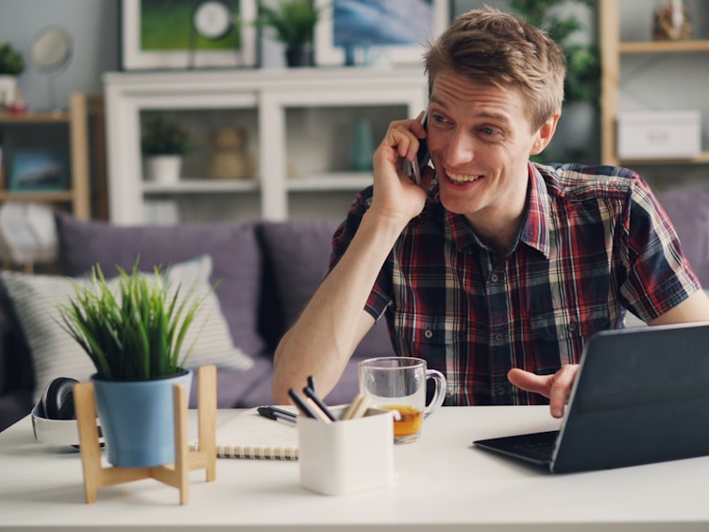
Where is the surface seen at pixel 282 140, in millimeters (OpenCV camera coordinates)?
(-283, -496, 3732)

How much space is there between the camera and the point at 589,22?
3895 mm

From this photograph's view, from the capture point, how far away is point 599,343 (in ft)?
2.96

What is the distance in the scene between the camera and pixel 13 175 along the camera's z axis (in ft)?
13.1

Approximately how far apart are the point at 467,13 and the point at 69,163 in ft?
9.65

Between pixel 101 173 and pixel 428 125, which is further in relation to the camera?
pixel 101 173

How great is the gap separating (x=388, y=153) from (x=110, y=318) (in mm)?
680

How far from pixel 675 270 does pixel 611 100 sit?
7.46 feet

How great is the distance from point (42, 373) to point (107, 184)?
1.66 metres

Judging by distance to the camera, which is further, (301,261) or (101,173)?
(101,173)

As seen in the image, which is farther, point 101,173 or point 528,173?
point 101,173

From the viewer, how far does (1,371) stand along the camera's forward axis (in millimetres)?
2667

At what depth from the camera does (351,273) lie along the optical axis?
141 centimetres

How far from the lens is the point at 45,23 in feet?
13.5

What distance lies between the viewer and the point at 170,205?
3.83 meters

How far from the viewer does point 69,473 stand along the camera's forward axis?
106cm

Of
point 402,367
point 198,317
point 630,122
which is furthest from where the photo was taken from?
point 630,122

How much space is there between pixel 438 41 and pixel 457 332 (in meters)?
0.48

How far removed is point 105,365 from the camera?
94 cm

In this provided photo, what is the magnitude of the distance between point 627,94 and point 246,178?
1601 millimetres

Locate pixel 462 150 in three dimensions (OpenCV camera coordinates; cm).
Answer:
(17, -18, 145)

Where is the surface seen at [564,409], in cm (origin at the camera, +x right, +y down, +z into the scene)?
(25, 17, 110)

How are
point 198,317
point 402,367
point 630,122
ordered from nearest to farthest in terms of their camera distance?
point 402,367 → point 198,317 → point 630,122
